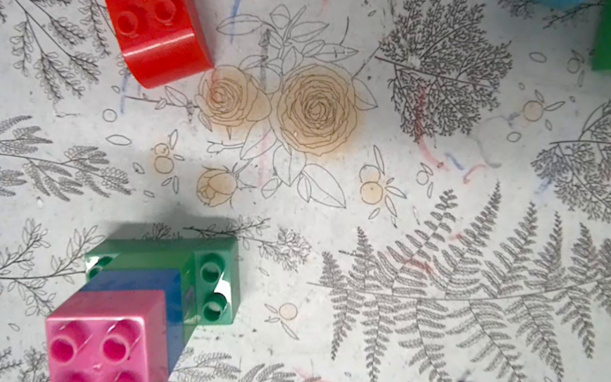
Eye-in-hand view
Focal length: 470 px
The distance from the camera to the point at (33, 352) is 9.5 inches.
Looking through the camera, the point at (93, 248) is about 9.0 inches away.
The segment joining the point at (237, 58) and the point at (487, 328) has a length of 6.6 inches.
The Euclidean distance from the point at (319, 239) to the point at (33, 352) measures 5.9 inches.
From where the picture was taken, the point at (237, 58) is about 8.3 inches away.
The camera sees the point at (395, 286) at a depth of 9.1 inches.
